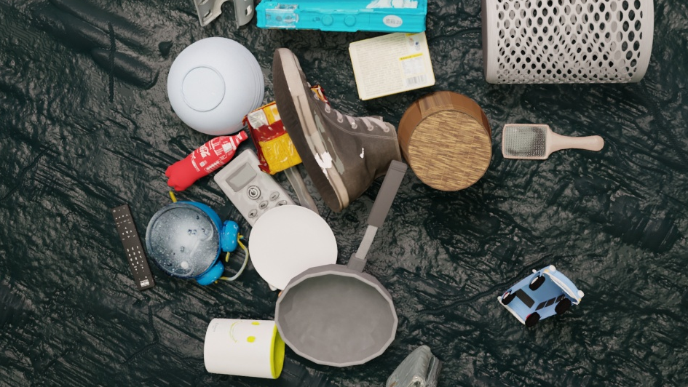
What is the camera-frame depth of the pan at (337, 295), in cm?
93.9
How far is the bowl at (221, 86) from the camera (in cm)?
98.7
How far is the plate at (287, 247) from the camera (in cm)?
99.8
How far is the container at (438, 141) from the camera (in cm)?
88.7
